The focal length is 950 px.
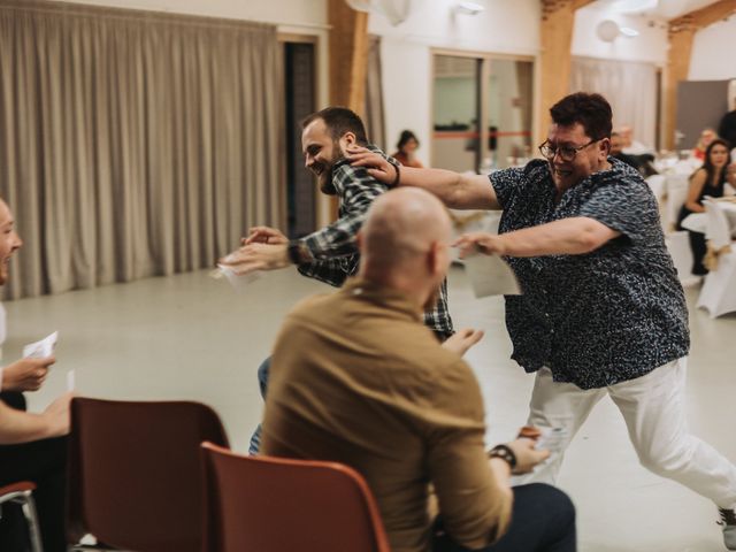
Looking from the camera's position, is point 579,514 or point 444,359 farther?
point 579,514

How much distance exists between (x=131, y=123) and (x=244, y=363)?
3818 mm

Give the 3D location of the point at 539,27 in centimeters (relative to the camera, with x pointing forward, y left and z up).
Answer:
(1364, -247, 358)

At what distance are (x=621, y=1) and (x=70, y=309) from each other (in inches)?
380

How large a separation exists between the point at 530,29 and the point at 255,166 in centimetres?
570

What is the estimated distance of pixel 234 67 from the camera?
9.22 m

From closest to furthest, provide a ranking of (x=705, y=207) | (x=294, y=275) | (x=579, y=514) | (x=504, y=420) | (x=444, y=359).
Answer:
(x=444, y=359)
(x=579, y=514)
(x=504, y=420)
(x=705, y=207)
(x=294, y=275)

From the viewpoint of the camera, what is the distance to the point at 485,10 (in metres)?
12.7

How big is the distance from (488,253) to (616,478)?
1.77 meters

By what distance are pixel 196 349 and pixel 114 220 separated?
309 centimetres

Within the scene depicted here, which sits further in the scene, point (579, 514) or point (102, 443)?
point (579, 514)

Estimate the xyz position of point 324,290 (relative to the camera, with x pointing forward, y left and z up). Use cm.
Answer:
(817, 37, -12)

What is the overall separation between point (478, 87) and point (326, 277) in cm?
1056

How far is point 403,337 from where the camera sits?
159cm

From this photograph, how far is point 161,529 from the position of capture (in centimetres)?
218

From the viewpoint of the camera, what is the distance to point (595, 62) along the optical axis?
15.0 metres

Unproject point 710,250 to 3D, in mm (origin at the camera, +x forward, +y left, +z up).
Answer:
(7055, -2542, 192)

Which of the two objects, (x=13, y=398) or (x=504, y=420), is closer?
(x=13, y=398)

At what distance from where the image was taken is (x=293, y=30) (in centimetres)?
993

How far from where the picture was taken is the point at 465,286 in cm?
830

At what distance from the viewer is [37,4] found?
770cm

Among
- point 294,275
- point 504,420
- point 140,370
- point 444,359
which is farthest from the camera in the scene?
point 294,275

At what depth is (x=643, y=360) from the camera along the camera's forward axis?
2676mm
